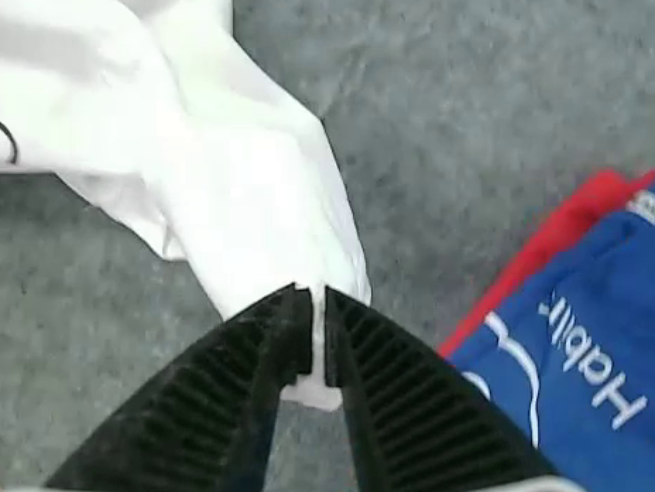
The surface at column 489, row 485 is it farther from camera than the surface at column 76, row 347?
No.
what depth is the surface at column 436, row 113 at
12.1 in.
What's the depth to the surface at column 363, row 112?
11.8 in.
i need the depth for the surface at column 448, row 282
12.6 in.
